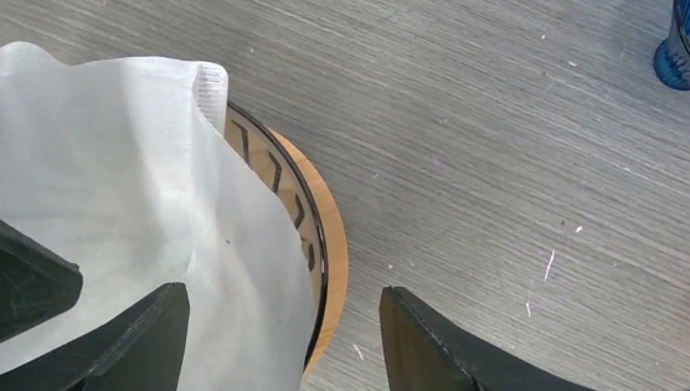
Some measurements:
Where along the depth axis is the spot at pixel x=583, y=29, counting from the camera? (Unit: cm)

31.4 cm

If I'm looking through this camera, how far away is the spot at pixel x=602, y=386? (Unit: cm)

29.4 cm

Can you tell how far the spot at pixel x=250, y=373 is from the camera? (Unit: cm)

12.6 cm

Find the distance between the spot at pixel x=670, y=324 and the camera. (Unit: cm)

29.8 cm

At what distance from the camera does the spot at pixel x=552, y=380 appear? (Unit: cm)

8.4 cm

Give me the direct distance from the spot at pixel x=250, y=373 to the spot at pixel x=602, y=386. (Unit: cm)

24.0 cm

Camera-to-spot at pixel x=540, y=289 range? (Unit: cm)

30.0 cm

